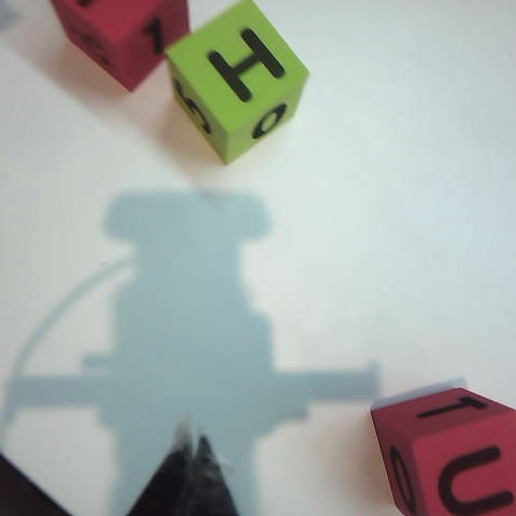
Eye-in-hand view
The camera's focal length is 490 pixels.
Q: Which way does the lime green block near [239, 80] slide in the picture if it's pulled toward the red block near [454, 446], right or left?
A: Right
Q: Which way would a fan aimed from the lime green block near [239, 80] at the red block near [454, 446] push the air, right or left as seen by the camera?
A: Right
